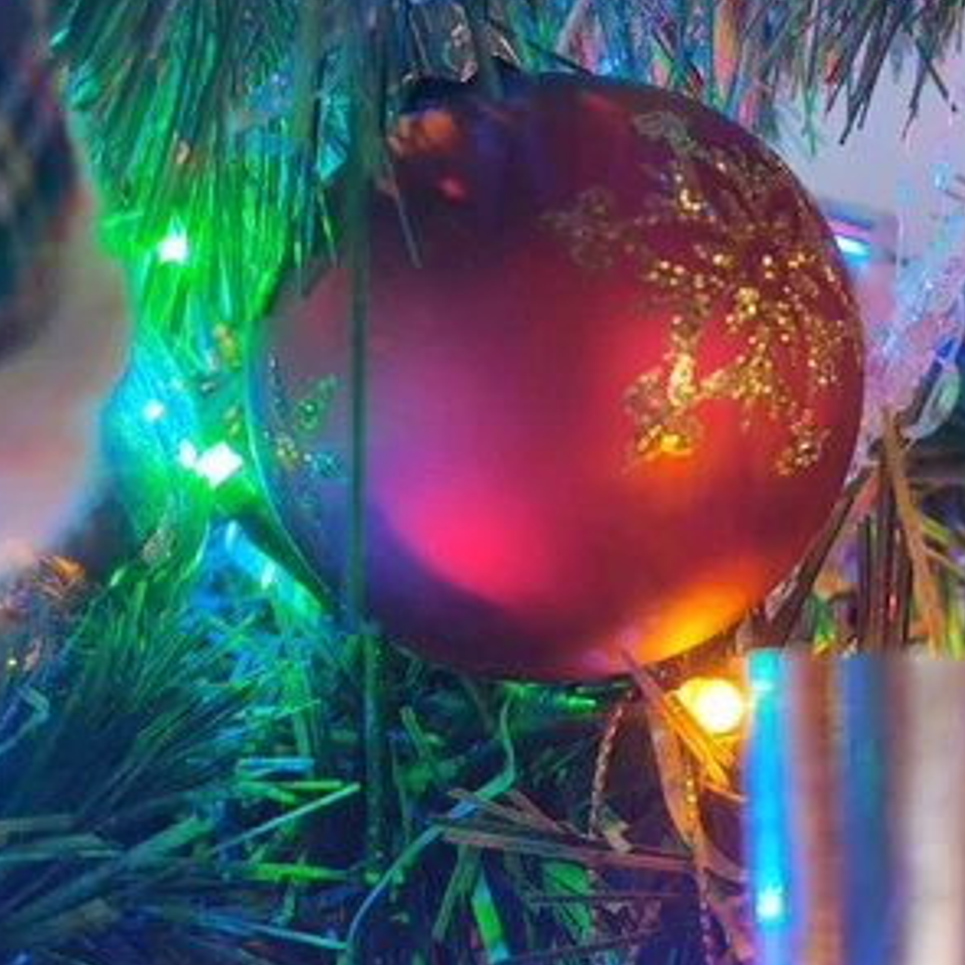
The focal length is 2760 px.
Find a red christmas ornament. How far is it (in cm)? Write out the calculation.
Position in the image: (570, 377)
Opposite edges: (387, 632), (754, 142)
Size in the image = sqrt((754 - 387)**2 + (632 - 142)**2) = 612 px
Actual size ~ 6.0 cm
Distance from the camera = focal length * actual size / size in the image = 2760 * 6.0 / 612 = 27.1 cm
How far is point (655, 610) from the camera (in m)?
0.27
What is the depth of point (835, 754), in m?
0.24
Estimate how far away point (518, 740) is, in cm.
31.2
